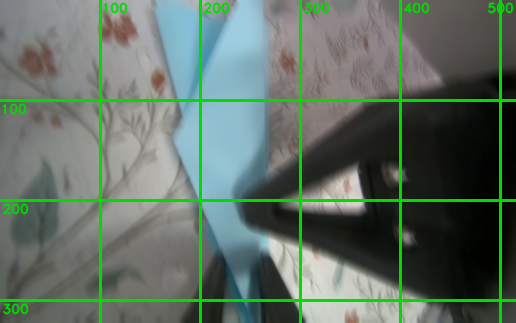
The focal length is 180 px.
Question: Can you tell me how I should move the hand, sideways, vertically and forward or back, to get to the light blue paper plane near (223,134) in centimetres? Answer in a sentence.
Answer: Travel 1.0 centimetres left, 5.4 centimetres up and 3.6 centimetres forward.

